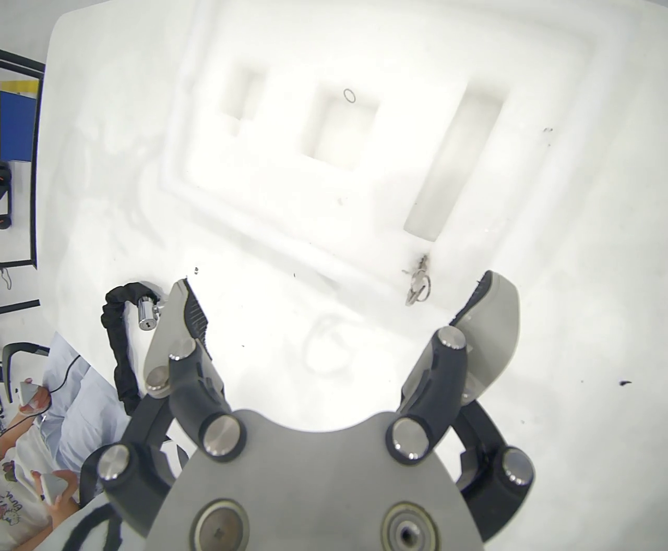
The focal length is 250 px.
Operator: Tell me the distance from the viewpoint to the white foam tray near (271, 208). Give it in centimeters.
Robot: 20.9
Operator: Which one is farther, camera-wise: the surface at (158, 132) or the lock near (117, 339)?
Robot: lock near (117, 339)
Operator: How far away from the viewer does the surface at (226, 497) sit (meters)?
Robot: 0.046
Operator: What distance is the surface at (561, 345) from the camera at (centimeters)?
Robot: 16.7
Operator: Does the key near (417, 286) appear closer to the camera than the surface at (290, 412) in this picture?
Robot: yes
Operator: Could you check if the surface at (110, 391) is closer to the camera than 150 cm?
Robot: yes
